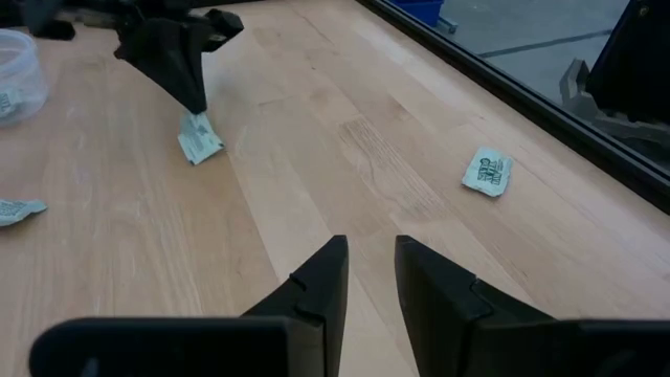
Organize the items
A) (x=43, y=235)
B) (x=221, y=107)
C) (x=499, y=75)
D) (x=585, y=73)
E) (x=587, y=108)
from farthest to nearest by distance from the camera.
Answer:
1. (x=585, y=73)
2. (x=587, y=108)
3. (x=499, y=75)
4. (x=221, y=107)
5. (x=43, y=235)

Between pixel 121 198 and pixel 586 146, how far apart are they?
40.3 cm

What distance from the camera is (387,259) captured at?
23.0 centimetres

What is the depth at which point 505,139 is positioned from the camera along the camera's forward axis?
328 millimetres

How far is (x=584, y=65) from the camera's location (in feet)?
6.139

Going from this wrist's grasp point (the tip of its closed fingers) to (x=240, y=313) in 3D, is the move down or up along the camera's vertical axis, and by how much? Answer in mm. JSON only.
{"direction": "down", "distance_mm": 54}

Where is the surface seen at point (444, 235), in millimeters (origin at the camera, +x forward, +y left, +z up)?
(246, -78, -32)

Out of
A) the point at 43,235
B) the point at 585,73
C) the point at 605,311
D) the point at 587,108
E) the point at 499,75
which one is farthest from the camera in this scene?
the point at 585,73

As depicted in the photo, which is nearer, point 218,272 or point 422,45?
point 218,272

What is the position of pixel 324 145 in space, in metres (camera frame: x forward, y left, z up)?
(0.312, 0.012, 0.042)

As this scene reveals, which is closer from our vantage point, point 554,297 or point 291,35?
point 554,297

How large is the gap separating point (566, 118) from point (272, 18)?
42.7cm

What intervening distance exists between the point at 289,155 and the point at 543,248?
0.212 m

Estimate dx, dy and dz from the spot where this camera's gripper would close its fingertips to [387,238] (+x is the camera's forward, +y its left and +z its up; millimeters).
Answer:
(133, -26, -15)

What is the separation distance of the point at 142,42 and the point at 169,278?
19.5cm

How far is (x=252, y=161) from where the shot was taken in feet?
0.958

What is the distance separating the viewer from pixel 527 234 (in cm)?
24.9

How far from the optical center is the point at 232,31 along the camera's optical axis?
0.350 meters

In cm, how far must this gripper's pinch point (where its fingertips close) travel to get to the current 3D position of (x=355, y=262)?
12.2

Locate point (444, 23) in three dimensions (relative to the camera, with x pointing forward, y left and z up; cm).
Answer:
(266.5, -85.3, 133.0)

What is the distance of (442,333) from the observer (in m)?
0.069

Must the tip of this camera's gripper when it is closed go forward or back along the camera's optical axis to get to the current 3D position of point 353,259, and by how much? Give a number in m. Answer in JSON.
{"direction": "forward", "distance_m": 0.120}

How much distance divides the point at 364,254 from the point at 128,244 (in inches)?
6.38

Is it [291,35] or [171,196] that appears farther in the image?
[291,35]

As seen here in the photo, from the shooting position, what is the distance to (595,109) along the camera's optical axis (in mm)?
1633

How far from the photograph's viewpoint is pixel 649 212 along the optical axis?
0.269m

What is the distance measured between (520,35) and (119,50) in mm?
3065
